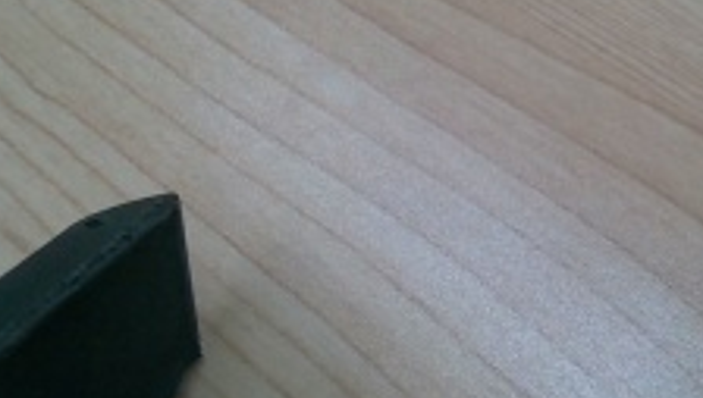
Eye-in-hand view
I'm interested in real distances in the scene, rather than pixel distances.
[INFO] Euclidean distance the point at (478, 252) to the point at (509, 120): 2.4 cm
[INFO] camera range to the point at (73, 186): 11.8 cm
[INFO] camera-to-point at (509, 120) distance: 11.1 cm
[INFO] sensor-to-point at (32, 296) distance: 6.6 cm
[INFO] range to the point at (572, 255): 10.1 cm
